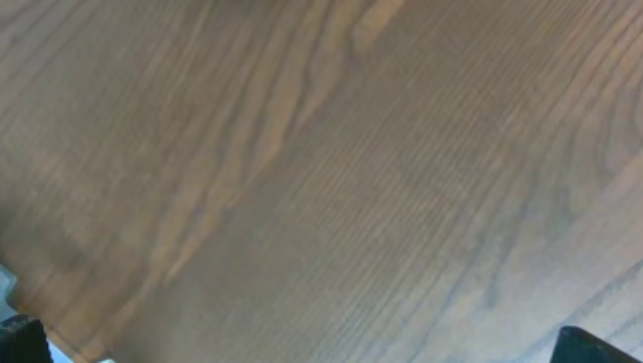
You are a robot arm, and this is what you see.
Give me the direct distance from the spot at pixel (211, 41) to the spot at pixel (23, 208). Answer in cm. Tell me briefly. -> roughly 20.8 centimetres
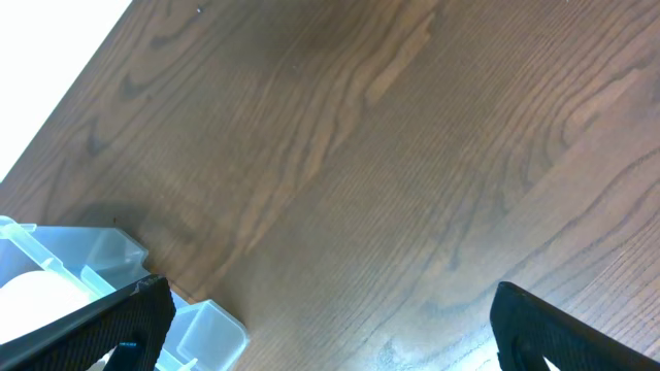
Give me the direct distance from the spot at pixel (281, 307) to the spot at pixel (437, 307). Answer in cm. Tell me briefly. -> roughly 17.3 centimetres
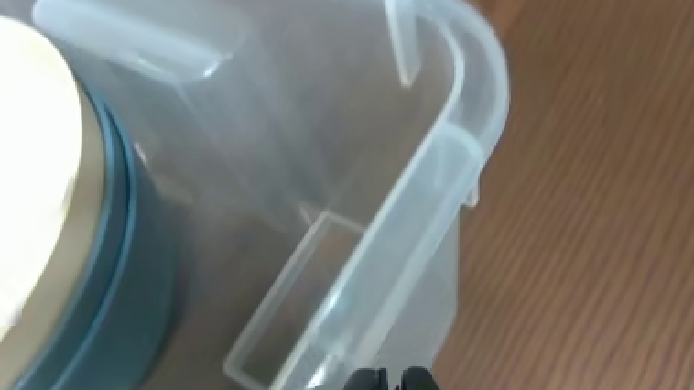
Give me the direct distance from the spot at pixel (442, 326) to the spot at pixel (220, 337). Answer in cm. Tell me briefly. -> roughly 9.0 centimetres
